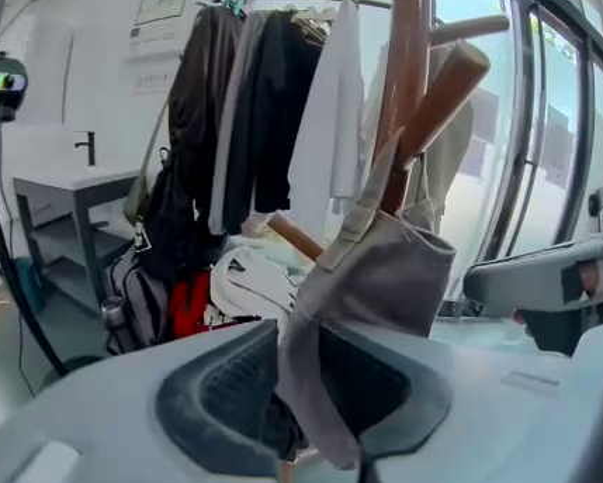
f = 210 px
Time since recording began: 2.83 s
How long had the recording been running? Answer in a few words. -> 2.83 s
From where the camera sits, does pixel (117, 302) lie nearer than the point at pixel (378, 280)? -> No
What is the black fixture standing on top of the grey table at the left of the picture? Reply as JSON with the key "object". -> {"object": "faucet"}
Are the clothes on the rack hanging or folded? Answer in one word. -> Hanging
Let me know how far beyond pixel (350, 64) pixel (250, 295) sits along the viewing direction. Tell me briefly. -> by 13.6 inches
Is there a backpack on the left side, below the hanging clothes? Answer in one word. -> Yes
